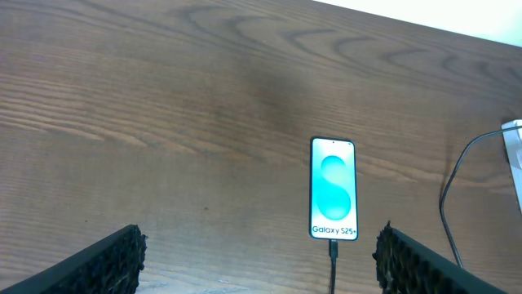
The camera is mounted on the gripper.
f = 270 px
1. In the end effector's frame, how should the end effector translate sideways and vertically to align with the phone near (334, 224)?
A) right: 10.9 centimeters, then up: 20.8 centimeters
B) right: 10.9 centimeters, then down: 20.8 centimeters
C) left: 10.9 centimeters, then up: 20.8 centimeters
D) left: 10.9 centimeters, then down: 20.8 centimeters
B
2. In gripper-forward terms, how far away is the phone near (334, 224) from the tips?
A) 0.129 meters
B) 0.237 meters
B
